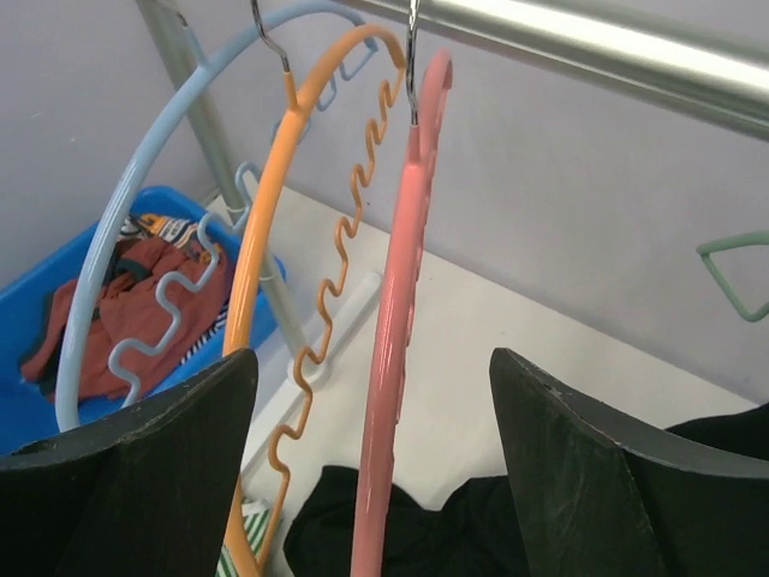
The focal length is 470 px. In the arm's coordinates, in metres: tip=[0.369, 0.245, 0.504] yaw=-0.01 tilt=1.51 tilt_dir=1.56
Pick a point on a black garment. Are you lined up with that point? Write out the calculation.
Black garment: pixel (471, 537)
Going straight down, the gripper lands at: (391, 554)
Error right in the picture ~ 0.085 m
Error up in the picture ~ 0.012 m
Picture right, in the arm's axes = (cos(yaw), sin(yaw)) = (cos(-0.01), sin(-0.01)) = (1.000, -0.010)
Picture up, in the arm's axes = (-sin(yaw), cos(yaw)) = (0.010, 1.000)
Move = error right * picture right + error up * picture up = 0.085 * (1.000, -0.010) + 0.012 * (0.010, 1.000) = (0.085, 0.011) m
Goal = tip + move = (0.369, 0.245) + (0.085, 0.011) = (0.454, 0.256) m
Length of the move = sqrt(0.085**2 + 0.011**2) = 0.086 m
Lined up (within 0.02 m)? 0.086 >= 0.02, so no
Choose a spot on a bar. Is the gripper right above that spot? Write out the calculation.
Bar: pixel (701, 75)
Going straight down, the gripper lands at: (391, 554)
Error right in the picture ~ 0.088 m
Error up in the picture ~ 0.045 m
Picture right, in the arm's axes = (cos(yaw), sin(yaw)) = (cos(-0.01), sin(-0.01)) = (1.000, -0.010)
Picture up, in the arm's axes = (-sin(yaw), cos(yaw)) = (0.010, 1.000)
Move = error right * picture right + error up * picture up = 0.088 * (1.000, -0.010) + 0.045 * (0.010, 1.000) = (0.088, 0.044) m
Goal = tip + move = (0.369, 0.245) + (0.088, 0.044) = (0.457, 0.289) m
Length of the move = sqrt(0.088**2 + 0.044**2) = 0.098 m
Lined up (within 0.02 m)? 0.098 >= 0.02, so no
